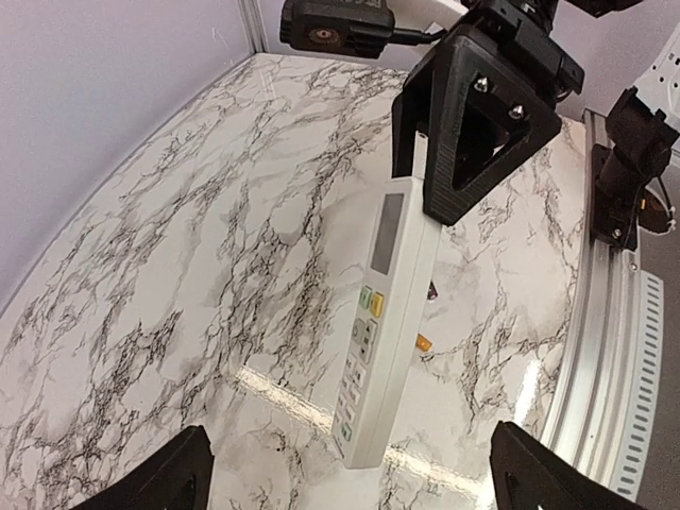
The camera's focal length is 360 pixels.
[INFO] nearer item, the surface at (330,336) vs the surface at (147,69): surface at (330,336)
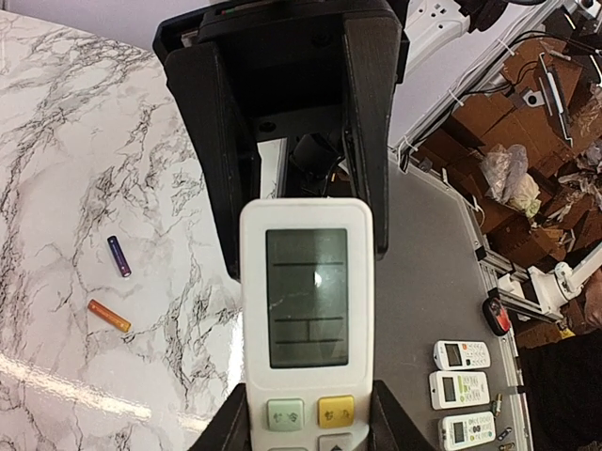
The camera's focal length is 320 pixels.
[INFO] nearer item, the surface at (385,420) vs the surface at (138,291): surface at (385,420)
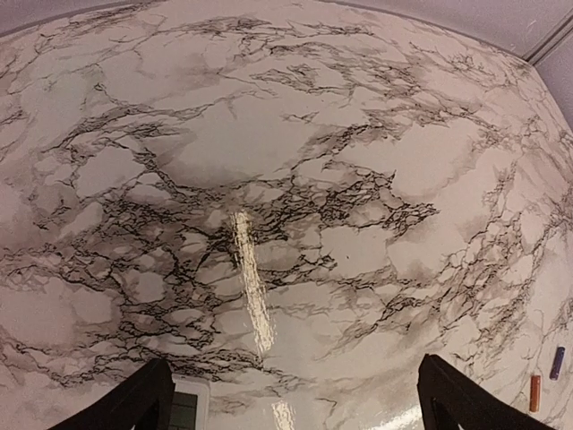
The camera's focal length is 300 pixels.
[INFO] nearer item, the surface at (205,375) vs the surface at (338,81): surface at (205,375)
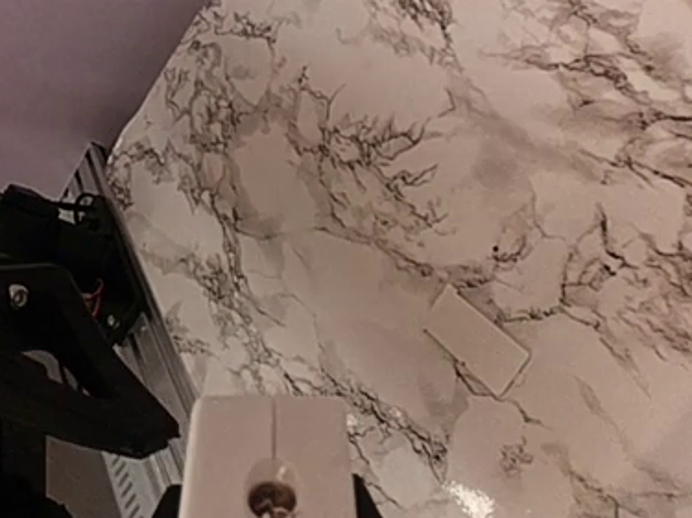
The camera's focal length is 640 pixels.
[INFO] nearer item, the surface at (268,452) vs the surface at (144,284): surface at (268,452)
